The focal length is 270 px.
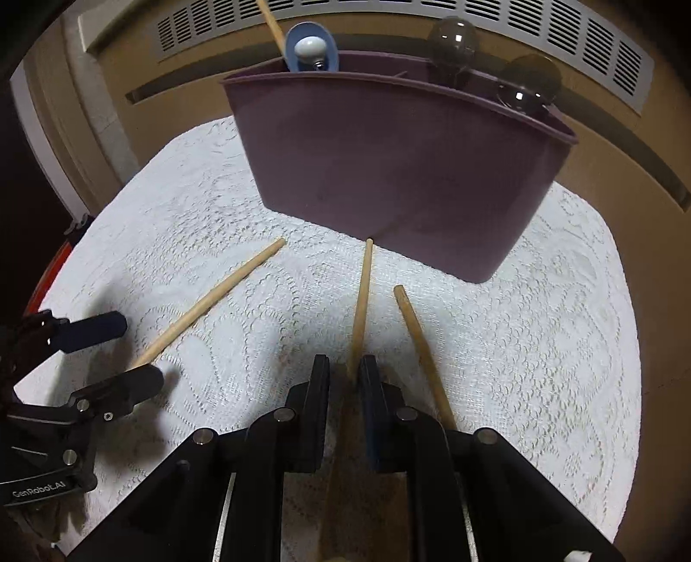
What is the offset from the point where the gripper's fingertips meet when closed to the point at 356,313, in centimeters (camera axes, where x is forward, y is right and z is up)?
(1.2, 0.6, 2.6)

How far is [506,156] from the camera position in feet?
0.260

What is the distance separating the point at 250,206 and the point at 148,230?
105 mm

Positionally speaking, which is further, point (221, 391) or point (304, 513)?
point (221, 391)

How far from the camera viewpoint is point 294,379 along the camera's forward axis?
4.86 inches

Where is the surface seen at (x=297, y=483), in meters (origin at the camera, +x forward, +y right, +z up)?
(0.096, -0.021, -0.086)

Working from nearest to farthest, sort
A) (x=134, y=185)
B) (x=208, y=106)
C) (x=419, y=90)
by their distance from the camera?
(x=419, y=90) → (x=134, y=185) → (x=208, y=106)

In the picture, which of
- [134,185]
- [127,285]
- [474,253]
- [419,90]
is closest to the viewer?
[419,90]

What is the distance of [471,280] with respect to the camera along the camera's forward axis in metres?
0.148

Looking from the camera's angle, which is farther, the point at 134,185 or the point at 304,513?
the point at 134,185

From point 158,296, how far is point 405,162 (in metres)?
0.174

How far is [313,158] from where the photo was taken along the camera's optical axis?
129mm

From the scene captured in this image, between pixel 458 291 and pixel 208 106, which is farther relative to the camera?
pixel 208 106

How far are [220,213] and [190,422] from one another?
0.505 ft

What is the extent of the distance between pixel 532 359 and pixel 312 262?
0.471 ft

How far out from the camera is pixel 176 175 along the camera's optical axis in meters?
0.235

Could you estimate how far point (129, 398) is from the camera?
8.5cm

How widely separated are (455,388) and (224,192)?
22.7cm

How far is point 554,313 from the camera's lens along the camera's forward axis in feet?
0.437

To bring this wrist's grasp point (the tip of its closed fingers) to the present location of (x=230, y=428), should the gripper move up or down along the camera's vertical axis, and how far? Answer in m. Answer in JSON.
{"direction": "down", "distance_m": 0.030}

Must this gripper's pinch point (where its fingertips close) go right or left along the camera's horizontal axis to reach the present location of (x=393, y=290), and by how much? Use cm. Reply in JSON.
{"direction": "right", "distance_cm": 2.6}

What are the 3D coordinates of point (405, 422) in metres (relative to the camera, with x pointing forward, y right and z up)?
(0.076, 0.020, -0.041)

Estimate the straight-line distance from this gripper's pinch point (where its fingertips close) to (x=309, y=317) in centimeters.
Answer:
3.3

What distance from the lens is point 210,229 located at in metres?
0.181

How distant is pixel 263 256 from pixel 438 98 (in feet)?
0.431

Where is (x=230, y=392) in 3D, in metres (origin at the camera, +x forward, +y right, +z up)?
(0.120, -0.058, -0.050)

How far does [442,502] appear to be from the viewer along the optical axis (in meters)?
0.044
